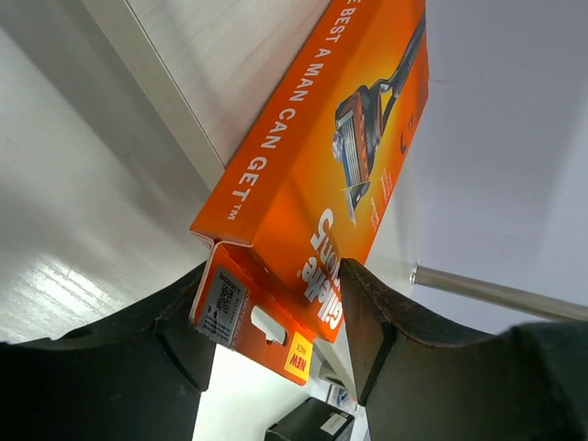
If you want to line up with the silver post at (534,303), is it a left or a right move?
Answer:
Right.
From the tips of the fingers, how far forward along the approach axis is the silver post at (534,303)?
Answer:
10.2cm.
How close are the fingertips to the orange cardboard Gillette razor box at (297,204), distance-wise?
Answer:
4.1cm.
